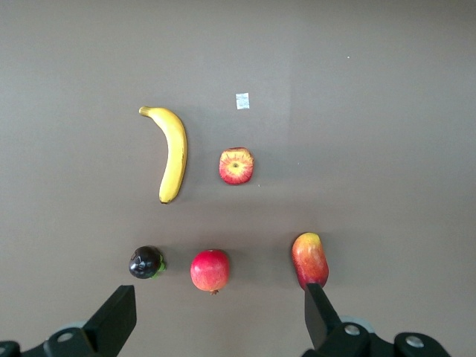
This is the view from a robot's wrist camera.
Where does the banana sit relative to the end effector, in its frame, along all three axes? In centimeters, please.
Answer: left by 13.1 centimeters / up by 14.7 centimeters / forward by 38.7 centimeters
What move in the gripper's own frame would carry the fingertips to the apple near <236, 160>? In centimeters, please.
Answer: right by 0.4 centimeters / up by 6.9 centimeters / forward by 35.8 centimeters
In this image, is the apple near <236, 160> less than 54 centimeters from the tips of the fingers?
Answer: yep
